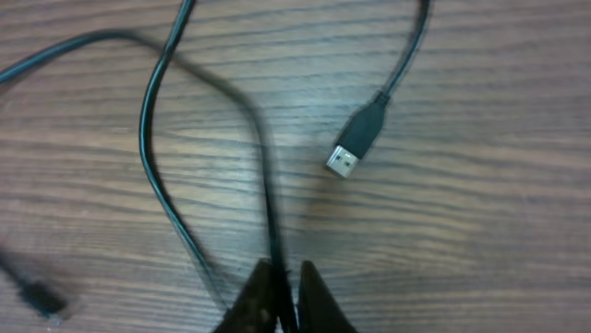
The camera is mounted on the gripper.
**How far back from the lens is the surface at [428, 134] in centimetres?**
16.1 centimeters.

**Compute the depth of the surface at [316, 92] in camera coordinates. Use centimetres.**
16.3 centimeters.

**the depth at the surface at [554, 16] in centimetres?**
15.7 centimeters.

**Tell me how far into the scene the surface at [487, 214] sits, measured from the camera. Use centimetres.**
16.0 centimeters.

**How far off is the surface at [539, 317] from whoever took this picture in centimetres?**
16.0 centimeters.

**Guess how far the surface at [498, 61] is from the lens. Use centimetres.**
15.8 centimeters.

**Find the depth of the surface at [482, 23]. Use centimetres.**
15.9 centimeters.

